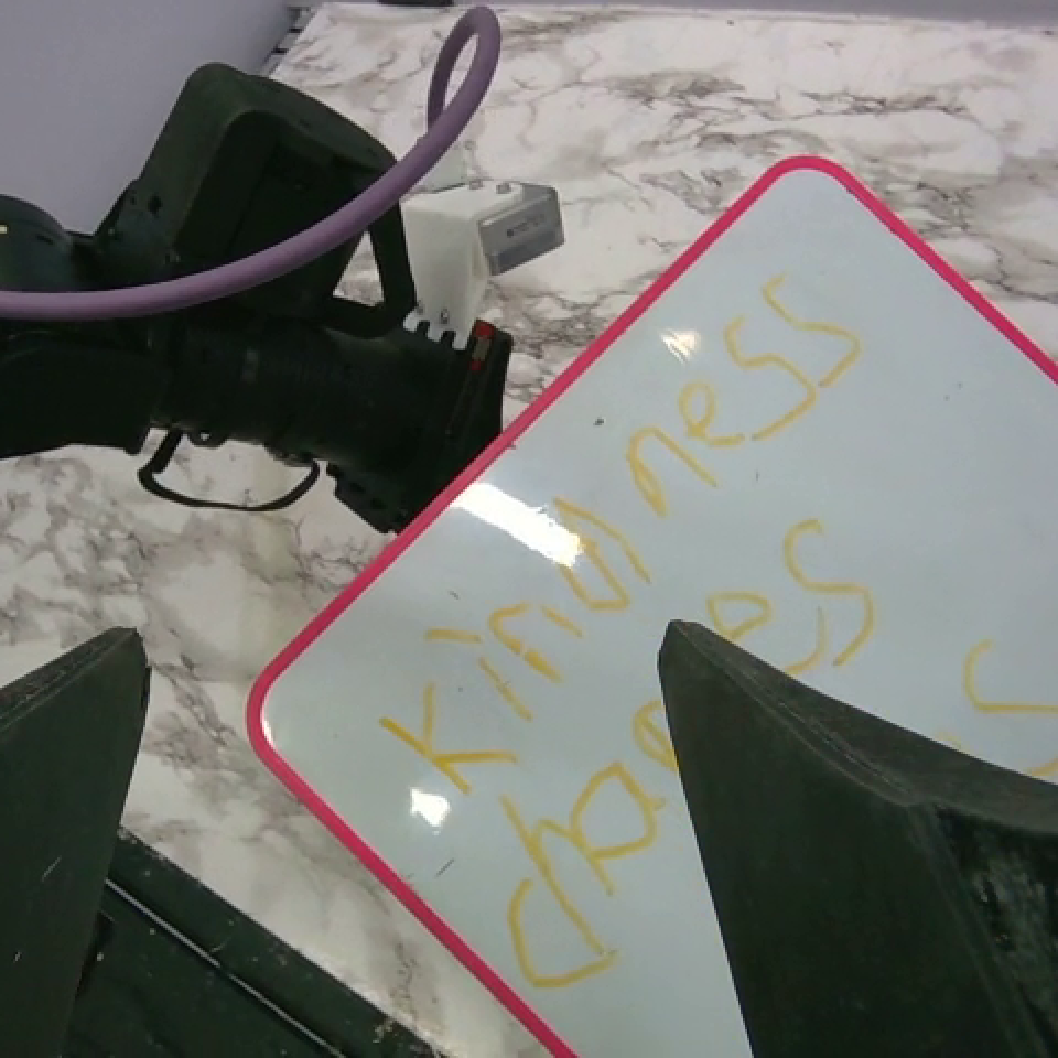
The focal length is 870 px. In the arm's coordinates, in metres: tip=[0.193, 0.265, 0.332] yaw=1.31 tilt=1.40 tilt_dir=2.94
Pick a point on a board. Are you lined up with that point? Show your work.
Board: at (816, 457)
Where the gripper would land if it went straight down: (608, 850)
Gap right in the picture ≈ 0.104 m
Gap up in the picture ≈ 0.145 m
Picture right, in the arm's axes = (cos(yaw), sin(yaw)) = (cos(1.31), sin(1.31)) = (0.258, 0.966)
Picture up, in the arm's axes = (-sin(yaw), cos(yaw)) = (-0.966, 0.258)
Move = gap right * picture right + gap up * picture up = 0.104 * (0.258, 0.966) + 0.145 * (-0.966, 0.258) = (-0.113, 0.138) m
Goal = tip + move = (0.193, 0.265) + (-0.113, 0.138) = (0.080, 0.403) m
Length of the move = sqrt((-0.113)^2 + 0.138^2) = 0.178 m
Lined up (within 0.02 m)? 0.178 >= 0.02, so no
